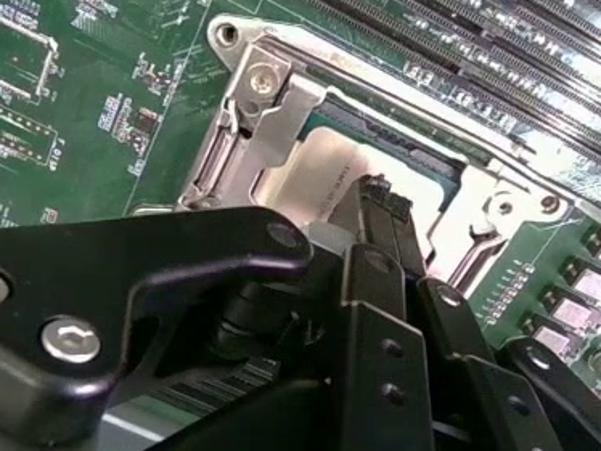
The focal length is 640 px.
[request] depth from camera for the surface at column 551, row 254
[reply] 0.174 meters
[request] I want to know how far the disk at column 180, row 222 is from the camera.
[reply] I can't find the disk in this picture.
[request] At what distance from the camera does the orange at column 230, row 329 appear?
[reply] I can't spot any orange.
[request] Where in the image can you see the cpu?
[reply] column 327, row 180
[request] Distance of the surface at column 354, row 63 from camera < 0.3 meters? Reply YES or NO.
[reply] YES
